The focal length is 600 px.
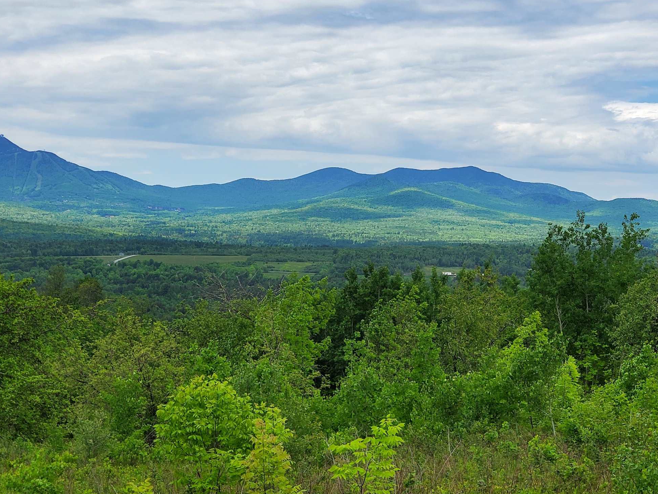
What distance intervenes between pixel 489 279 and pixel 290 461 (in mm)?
52853

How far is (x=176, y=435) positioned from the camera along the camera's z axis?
33.3 ft

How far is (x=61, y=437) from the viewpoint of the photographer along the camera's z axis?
72.3 feet

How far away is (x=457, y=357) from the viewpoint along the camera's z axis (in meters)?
35.9

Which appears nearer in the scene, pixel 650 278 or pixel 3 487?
pixel 3 487

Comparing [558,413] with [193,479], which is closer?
[193,479]

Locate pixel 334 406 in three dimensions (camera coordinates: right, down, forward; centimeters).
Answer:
(20, 489, 1863)

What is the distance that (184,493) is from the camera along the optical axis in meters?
10.2

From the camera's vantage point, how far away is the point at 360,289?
164 feet

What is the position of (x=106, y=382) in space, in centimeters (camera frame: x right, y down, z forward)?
(-976, 594, 2703)

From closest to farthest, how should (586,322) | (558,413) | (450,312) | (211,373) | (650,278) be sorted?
(558,413), (211,373), (650,278), (586,322), (450,312)

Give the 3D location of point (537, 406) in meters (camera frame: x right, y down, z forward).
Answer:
(5.76, 4.39, 16.51)

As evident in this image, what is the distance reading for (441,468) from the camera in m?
11.8

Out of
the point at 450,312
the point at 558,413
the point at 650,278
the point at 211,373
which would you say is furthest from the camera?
the point at 450,312

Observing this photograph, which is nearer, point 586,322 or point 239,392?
point 239,392

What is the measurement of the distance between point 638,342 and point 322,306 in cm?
2305

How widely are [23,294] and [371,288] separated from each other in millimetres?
28559

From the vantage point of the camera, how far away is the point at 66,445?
19.4 metres

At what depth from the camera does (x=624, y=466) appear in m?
9.23

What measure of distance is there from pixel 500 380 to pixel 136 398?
1351 cm

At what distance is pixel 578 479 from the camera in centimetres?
1086

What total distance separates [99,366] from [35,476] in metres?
20.5

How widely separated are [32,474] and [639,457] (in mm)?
9816
